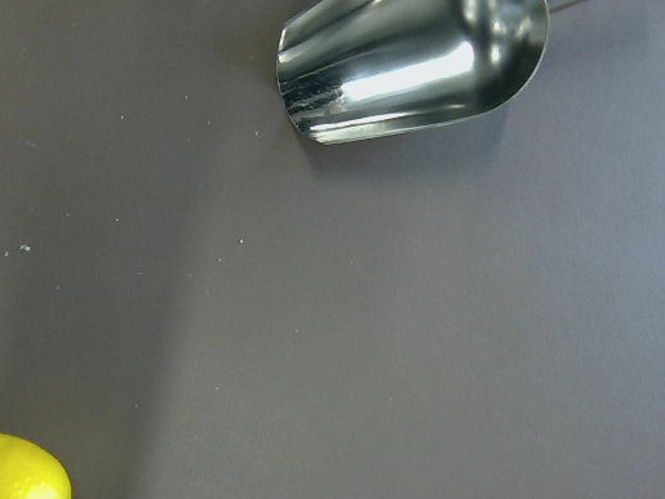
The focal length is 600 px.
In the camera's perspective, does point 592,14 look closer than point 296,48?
No

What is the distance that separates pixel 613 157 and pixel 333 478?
0.260 m

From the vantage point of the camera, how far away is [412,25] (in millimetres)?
324

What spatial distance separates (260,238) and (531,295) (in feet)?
0.551

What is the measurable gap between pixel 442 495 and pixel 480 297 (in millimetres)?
123

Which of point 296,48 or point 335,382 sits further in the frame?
point 335,382

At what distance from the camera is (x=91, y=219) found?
34.1cm

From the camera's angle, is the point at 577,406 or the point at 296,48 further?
the point at 577,406

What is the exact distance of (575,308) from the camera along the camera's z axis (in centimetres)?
36.4

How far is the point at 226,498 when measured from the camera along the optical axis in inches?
13.78

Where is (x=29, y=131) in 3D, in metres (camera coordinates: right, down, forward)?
(-0.168, -0.066, 0.338)

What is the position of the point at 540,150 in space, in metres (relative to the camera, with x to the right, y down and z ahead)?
(0.126, -0.060, 0.361)

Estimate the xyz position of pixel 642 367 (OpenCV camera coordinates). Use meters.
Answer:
(0.195, 0.074, 0.369)

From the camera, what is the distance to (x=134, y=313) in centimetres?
34.4

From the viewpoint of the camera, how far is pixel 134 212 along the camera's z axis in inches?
13.51

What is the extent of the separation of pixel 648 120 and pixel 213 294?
28.6 centimetres

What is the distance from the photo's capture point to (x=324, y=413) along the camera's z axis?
1.160 feet

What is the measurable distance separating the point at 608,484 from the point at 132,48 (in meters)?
0.389

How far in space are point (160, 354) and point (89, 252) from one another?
70mm

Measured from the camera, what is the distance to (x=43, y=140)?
0.339 metres

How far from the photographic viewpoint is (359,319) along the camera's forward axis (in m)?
0.354
